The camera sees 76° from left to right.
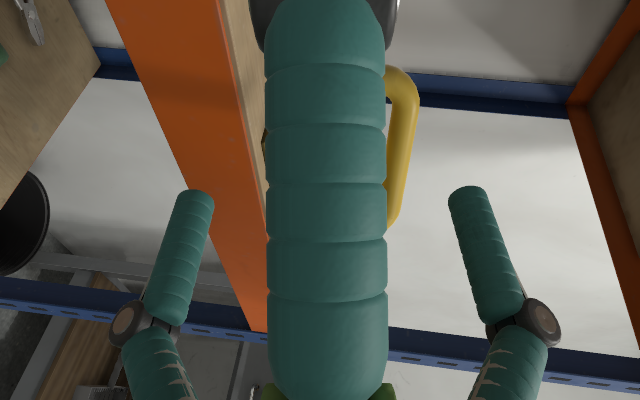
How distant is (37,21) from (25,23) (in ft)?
0.061

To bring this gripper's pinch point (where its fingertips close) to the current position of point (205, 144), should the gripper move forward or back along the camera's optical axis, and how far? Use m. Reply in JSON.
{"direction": "forward", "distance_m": 0.061}

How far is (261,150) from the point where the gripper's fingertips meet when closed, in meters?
0.084

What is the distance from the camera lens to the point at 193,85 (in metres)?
0.163

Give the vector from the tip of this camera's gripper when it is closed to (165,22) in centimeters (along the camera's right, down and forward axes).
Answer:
(-5.6, -4.1, 1.0)

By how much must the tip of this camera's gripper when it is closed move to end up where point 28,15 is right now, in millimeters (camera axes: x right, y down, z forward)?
(-397, -229, 422)

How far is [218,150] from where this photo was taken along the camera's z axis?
0.639 ft

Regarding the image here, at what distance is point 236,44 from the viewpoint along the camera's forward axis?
150 mm

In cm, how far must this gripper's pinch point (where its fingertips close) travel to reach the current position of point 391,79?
14.0

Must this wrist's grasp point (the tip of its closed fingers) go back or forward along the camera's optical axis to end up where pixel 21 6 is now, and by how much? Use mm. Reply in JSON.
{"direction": "forward", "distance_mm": 411}

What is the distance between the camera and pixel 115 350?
1.411 meters

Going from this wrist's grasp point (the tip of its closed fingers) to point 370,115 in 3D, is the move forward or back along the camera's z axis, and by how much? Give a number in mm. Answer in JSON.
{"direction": "back", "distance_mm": 89}

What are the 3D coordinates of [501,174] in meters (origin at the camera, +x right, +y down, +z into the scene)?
(0.378, -0.053, 0.852)

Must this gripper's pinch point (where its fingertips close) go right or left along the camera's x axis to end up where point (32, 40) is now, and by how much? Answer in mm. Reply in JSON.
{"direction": "left", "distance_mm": 402}

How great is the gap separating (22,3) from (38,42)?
0.051 metres

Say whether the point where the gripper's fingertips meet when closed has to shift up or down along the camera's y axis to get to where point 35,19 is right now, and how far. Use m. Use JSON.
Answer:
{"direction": "up", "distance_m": 0.229}

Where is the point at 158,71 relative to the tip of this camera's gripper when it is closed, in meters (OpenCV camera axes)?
(-0.066, -0.030, 0.029)

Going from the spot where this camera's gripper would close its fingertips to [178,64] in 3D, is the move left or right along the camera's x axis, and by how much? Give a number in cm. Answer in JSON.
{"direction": "left", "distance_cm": 5.7}

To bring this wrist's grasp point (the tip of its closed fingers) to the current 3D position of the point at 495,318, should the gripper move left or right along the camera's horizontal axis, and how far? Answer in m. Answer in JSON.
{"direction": "right", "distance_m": 0.048}
